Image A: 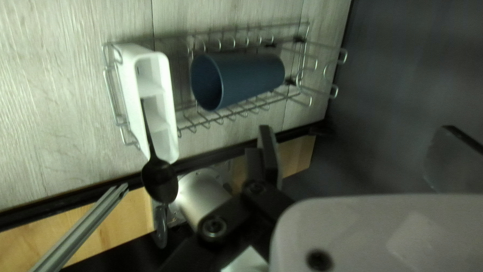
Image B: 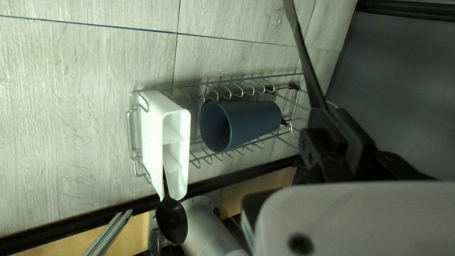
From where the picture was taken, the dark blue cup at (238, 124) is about 424 mm away.
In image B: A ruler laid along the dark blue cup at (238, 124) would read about 158 mm.
